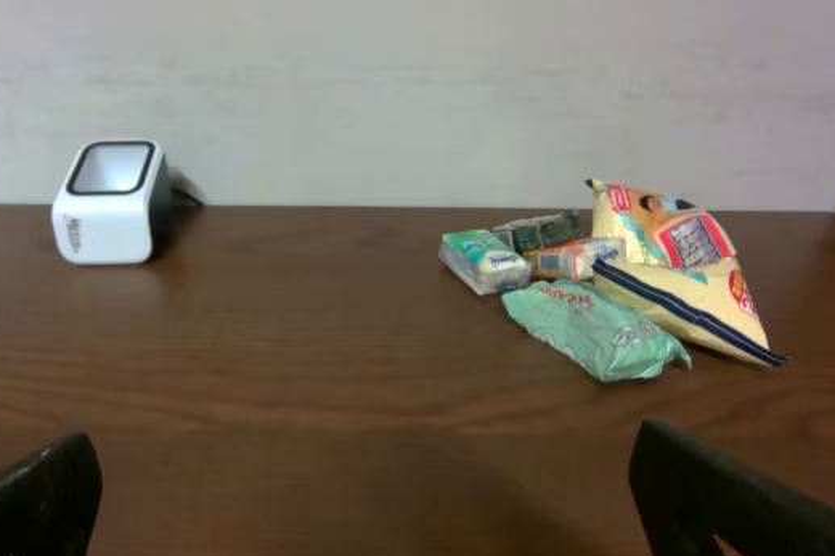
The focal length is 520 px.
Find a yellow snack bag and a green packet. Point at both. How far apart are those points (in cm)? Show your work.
Yellow snack bag: pixel (694, 299), depth ≈ 35.3 cm
Green packet: pixel (591, 328), depth ≈ 35.5 cm
Offset in the image plane ≈ 7.2 cm
Depth offset = 35.5 − 35.3 = 0.2 cm
Total distance = √(offset in the image plane² + depth offset²) = √(7.2² + 0.2²) = 7.2 cm
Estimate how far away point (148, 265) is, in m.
0.502
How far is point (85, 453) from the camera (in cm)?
8.9
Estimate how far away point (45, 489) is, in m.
0.078
